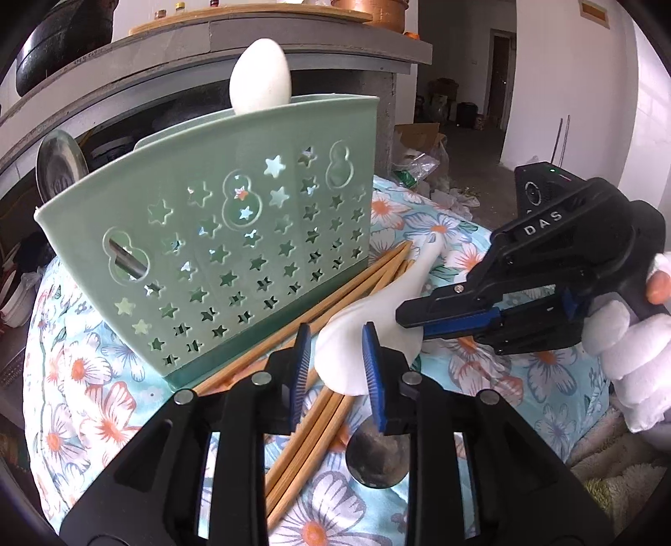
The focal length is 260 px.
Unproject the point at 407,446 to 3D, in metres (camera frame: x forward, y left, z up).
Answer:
(0.111, -0.038, -0.097)

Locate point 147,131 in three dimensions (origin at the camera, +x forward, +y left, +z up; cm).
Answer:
(49.1, 52.3, 37.4)

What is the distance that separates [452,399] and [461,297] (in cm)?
7.0

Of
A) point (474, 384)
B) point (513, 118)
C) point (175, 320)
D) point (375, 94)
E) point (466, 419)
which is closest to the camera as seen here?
point (466, 419)

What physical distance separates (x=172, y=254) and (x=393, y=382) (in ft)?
0.341

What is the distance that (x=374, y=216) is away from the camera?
273 millimetres

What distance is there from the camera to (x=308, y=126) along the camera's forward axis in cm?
11.1

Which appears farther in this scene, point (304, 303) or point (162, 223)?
point (304, 303)

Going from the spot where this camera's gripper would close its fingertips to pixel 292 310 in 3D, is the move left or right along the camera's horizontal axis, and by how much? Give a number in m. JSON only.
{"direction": "left", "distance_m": 0.031}

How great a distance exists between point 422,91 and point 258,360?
502.8 cm

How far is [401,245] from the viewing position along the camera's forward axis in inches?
9.41

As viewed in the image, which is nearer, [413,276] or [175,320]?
[175,320]

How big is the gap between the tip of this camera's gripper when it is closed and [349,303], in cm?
5.9

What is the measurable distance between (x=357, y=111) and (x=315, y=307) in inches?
5.11

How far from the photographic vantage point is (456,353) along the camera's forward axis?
0.160m

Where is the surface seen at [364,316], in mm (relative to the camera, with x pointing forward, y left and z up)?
(157, -17, -31)

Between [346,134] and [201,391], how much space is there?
17.5 centimetres

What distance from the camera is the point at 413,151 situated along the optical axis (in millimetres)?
819

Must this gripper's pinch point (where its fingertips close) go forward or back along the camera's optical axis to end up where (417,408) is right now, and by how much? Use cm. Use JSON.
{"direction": "back", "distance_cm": 6.5}

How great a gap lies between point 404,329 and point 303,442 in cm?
8.8

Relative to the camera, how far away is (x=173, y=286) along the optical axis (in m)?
0.105

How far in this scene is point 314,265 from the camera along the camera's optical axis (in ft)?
0.553

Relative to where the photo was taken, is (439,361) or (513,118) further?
(513,118)

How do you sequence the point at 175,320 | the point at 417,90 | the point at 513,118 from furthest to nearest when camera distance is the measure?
the point at 417,90 > the point at 513,118 > the point at 175,320

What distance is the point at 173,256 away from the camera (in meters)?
0.099

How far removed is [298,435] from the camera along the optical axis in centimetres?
11.8

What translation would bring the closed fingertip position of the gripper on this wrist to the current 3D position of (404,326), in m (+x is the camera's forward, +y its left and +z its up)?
(0.015, -0.040, 0.000)
